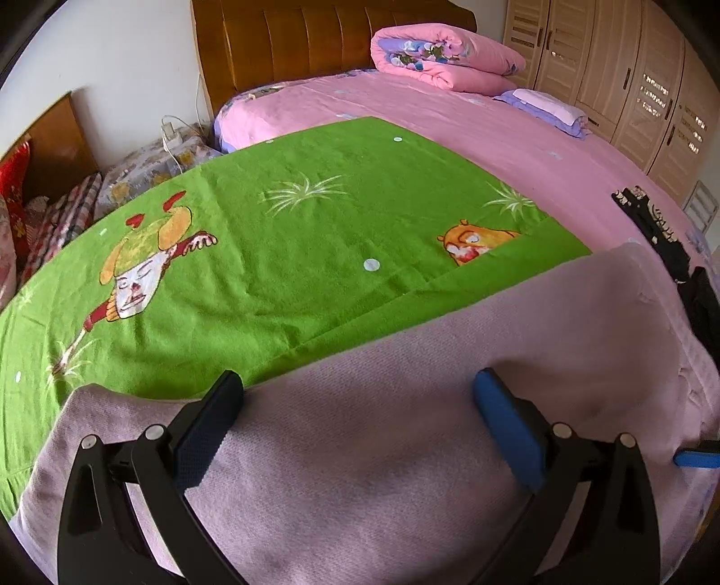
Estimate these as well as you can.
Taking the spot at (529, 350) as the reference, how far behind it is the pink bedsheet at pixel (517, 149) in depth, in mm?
373 mm
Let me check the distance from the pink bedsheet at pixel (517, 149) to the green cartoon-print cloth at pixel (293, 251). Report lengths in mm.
604 mm
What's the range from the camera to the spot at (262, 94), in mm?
743 mm
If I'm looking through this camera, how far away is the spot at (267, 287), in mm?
146 mm
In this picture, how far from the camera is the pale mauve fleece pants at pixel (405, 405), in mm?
106 mm
